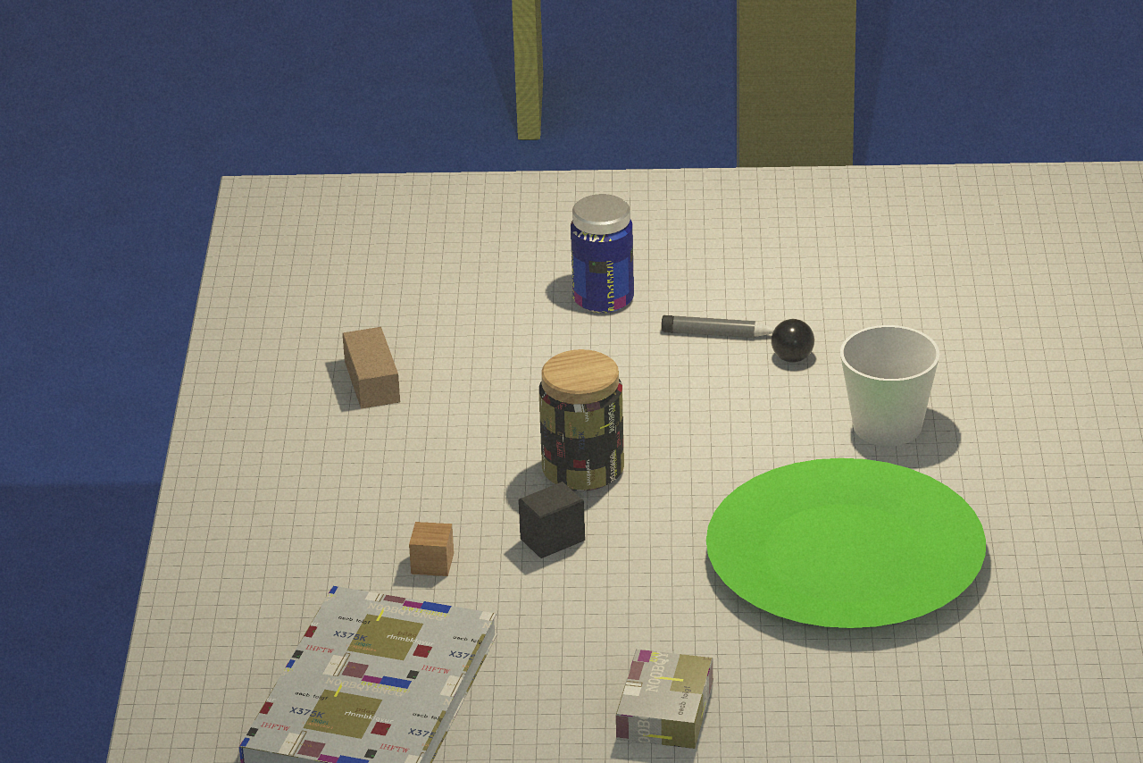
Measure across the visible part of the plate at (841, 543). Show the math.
Real span ≈ 24.6 cm
Endpoints: (706, 543), (985, 543)
Span in the image = 985 − 706 = 279 px
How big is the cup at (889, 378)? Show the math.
Real span ≈ 11.4 cm
Endpoints: (889, 325), (889, 445)
Span in the image = 445 − 325 = 120 px
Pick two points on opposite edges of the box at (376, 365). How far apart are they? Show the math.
Real span ≈ 4.5 cm
Endpoints: (349, 374), (393, 360)
Span in the image = √((393 − 349)² + (374 − 360)²) = 46 px
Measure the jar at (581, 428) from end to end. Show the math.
Real span ≈ 12.9 cm
Endpoints: (578, 349), (584, 490)
Span in the image = √((584 − 578)² + (490 − 349)²) = 141 px
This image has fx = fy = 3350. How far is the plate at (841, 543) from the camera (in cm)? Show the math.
Depth = focal length × real span ÷ span in the image = 3350 × 24.6 ÷ 279 = 295.4 cm
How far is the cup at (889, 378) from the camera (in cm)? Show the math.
Depth = focal length × real span ÷ span in the image = 3350 × 11.4 ÷ 120 = 318.2 cm
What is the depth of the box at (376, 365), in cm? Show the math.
Depth = focal length × real span ÷ span in the image = 3350 × 4.5 ÷ 46 = 327.7 cm
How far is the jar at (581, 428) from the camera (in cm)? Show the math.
Depth = focal length × real span ÷ span in the image = 3350 × 12.9 ÷ 141 = 306.5 cm
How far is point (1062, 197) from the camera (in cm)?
345.9
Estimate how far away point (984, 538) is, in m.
2.96
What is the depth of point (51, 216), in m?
4.66
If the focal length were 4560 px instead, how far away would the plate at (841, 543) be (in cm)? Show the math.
Depth = focal length × real span ÷ span in the image = 4560 × 24.6 ÷ 279 = 402.1 cm
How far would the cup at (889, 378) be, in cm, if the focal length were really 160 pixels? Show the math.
Depth = focal length × real span ÷ span in the image = 160 × 11.4 ÷ 120 = 15.2 cm
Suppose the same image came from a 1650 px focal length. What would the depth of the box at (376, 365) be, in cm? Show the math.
Depth = focal length × real span ÷ span in the image = 1650 × 4.5 ÷ 46 = 161.4 cm
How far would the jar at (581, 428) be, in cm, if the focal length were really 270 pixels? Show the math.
Depth = focal length × real span ÷ span in the image = 270 × 12.9 ÷ 141 = 24.7 cm
